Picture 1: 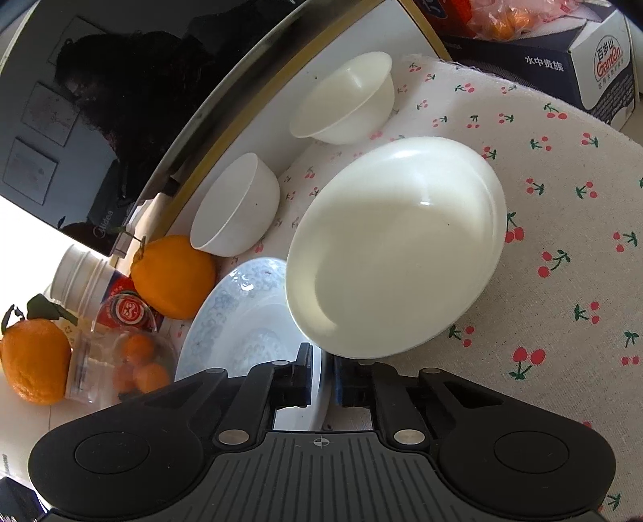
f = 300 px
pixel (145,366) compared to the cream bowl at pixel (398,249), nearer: The cream bowl at pixel (398,249).
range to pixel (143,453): 4cm.
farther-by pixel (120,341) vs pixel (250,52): 7cm.
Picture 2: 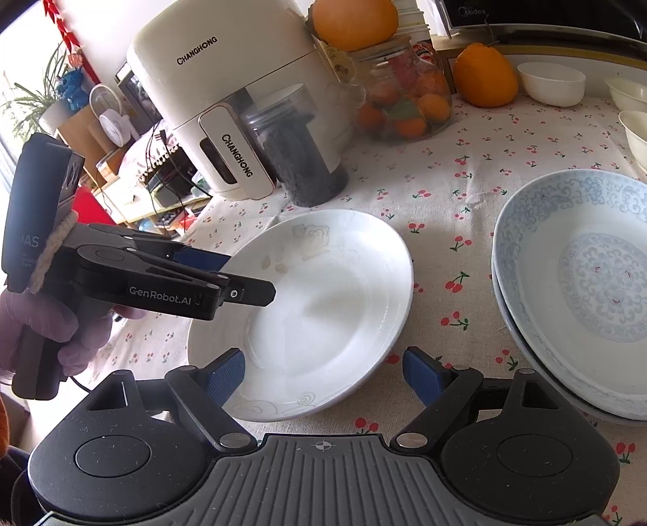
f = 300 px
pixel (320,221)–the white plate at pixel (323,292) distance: 6cm.
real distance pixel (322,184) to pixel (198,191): 69cm.
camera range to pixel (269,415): 15cm.
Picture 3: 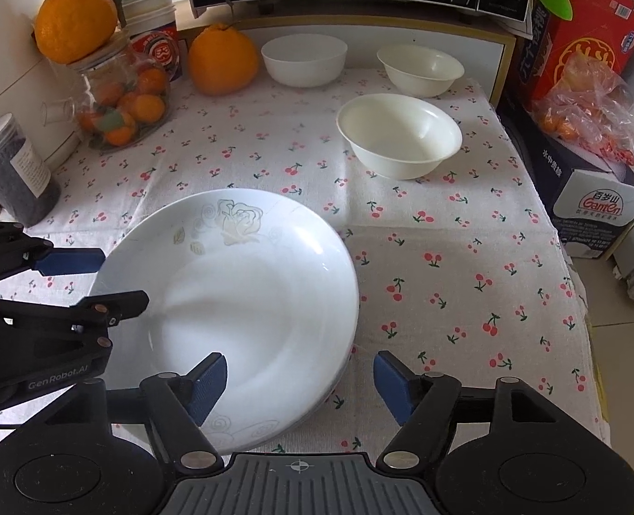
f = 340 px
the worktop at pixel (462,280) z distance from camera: 25cm.
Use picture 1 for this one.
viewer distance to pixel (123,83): 18cm.
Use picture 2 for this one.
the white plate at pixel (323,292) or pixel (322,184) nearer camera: The white plate at pixel (323,292).
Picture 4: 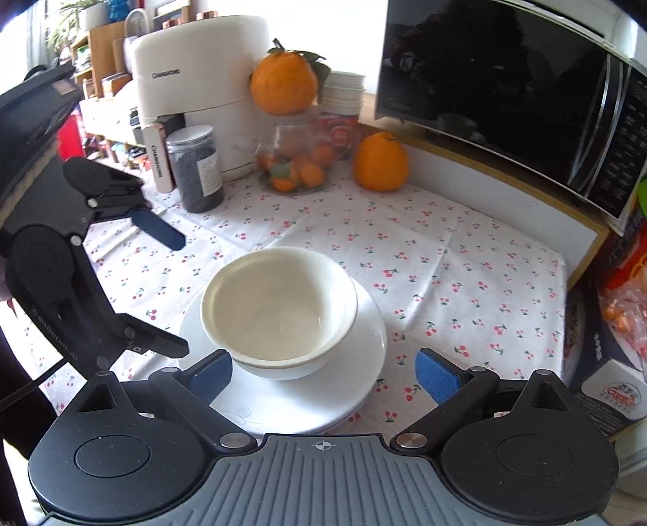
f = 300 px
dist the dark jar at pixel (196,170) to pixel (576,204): 62cm.
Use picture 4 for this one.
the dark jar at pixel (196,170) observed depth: 38cm.
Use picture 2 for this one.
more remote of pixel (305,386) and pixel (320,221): Pixel (320,221).
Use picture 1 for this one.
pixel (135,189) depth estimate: 25cm.
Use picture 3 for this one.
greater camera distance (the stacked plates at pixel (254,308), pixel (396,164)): Pixel (396,164).
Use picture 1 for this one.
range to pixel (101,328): 29cm.
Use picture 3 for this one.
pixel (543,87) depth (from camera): 51cm.
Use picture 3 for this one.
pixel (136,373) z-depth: 18cm.
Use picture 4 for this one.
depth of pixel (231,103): 39cm.
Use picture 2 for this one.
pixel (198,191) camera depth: 84cm.
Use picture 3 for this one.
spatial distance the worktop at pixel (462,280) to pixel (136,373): 23cm.
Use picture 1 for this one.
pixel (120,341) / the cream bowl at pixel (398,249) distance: 30cm.
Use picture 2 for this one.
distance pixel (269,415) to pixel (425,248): 16cm.
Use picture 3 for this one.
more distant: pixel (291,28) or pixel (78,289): Pixel (291,28).
